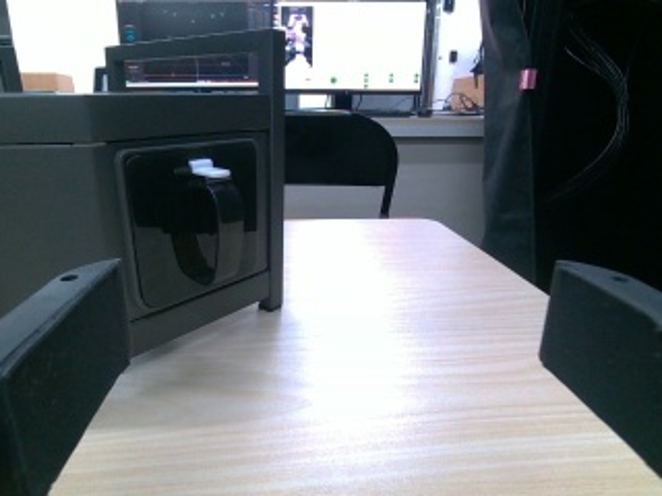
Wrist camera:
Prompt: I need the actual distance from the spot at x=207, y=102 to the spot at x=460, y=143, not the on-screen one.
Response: about 166 cm

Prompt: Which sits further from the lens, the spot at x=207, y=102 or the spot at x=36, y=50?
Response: the spot at x=36, y=50

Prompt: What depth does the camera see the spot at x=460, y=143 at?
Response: about 168 cm

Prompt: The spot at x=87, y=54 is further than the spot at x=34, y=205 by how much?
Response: about 328 cm

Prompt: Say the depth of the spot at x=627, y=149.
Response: about 122 cm

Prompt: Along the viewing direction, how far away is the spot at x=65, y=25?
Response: about 332 cm

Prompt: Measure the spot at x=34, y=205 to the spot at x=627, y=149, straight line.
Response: about 142 cm

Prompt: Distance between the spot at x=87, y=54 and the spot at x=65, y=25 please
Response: about 26 cm

